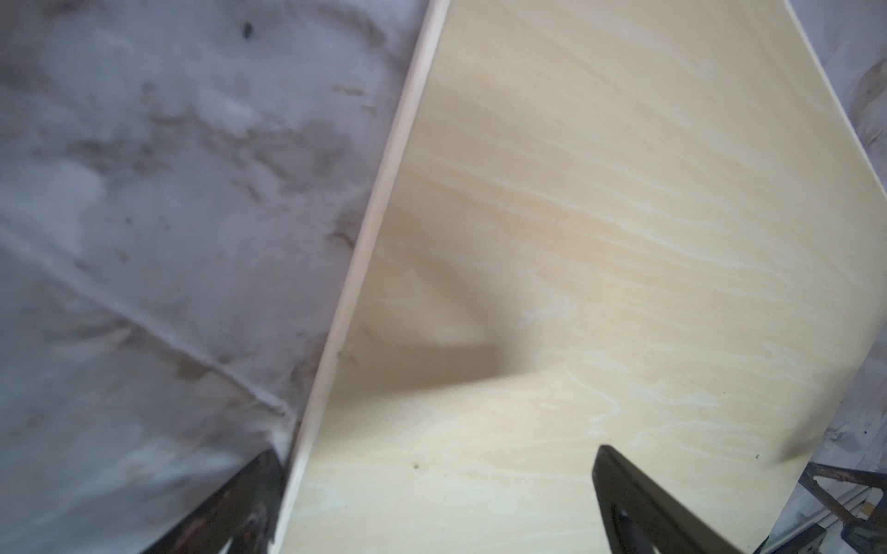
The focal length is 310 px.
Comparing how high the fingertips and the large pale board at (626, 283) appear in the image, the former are lower.
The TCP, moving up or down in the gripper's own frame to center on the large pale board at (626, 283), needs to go 3 cm up.
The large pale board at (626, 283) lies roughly 10 cm from the fingertips.
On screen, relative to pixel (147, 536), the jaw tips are higher.
